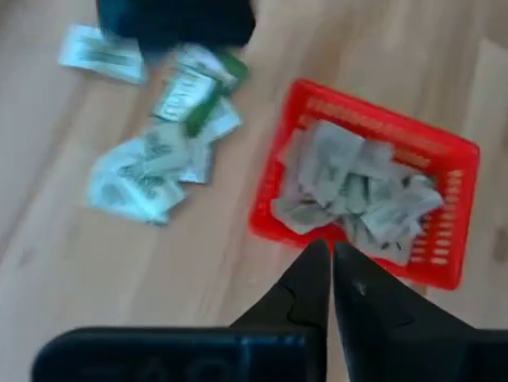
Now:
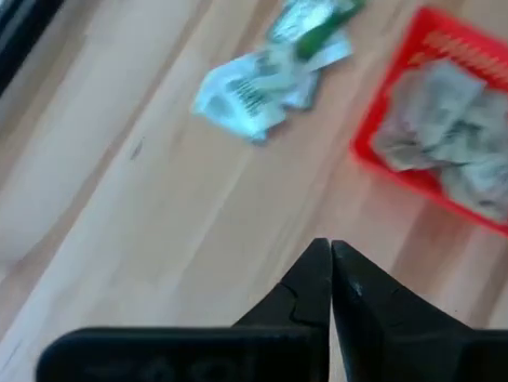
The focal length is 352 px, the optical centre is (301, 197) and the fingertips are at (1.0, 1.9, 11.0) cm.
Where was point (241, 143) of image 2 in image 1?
[143, 227]
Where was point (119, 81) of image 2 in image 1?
out of view
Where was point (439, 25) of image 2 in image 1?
[314, 92]
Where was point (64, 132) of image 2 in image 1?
out of view
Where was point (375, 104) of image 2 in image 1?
[270, 170]
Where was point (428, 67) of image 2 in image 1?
[314, 128]
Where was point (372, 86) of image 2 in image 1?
[265, 152]
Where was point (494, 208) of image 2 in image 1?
[395, 249]
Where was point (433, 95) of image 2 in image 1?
[322, 154]
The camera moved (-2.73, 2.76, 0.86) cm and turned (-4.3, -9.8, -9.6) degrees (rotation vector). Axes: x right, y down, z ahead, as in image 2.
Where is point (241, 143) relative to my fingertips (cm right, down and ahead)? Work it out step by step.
In image 1: (143, 227)
Lens distortion: small
Corrected for the turn = (143, 227) rotated by (4.3, 9.8, 9.6) degrees = (210, 179)
Parallax in y = 179 - 143 = 36 px
Pixels from centre = 179 - 197 = -18 px
Depth = (focal length × move down - pixels from centre × move ahead) / parallax = (352 × 2.76 - (-18) × 0.86) / 36 = (971.52 - (-15.48)) / 36 = 987 / 36 = 27.4 cm
Right of the camera = (x - centre x) × depth / focal length = (241 - 301) × 27.4 / 352 = -4.7 cm
Down from the camera = (y - centre y) × depth / focal length = (143 - 197) × 27.4 / 352 = -4.2 cm
From the fingertips = (right, down, depth) - fingertips = (-4.7, -4.2, 27.4) - (1.0, 1.9, 11.0) = (-5.7, -6.1, 16.4) cm
Would closing now pinch that exact spot? no
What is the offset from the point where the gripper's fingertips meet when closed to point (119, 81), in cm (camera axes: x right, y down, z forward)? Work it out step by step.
In image 1: out of view, so can't triangulate
Depth ≈ 26.6 cm
Right of the camera ≈ -14.0 cm
Down from the camera ≈ -8.9 cm
From the fingertips = (right, down, depth) - fingertips = (-14.0, -8.9, 26.6) - (1.0, 1.9, 11.0) = (-15.0, -10.8, 15.6) cm
Would closing now pinch that exact spot? no
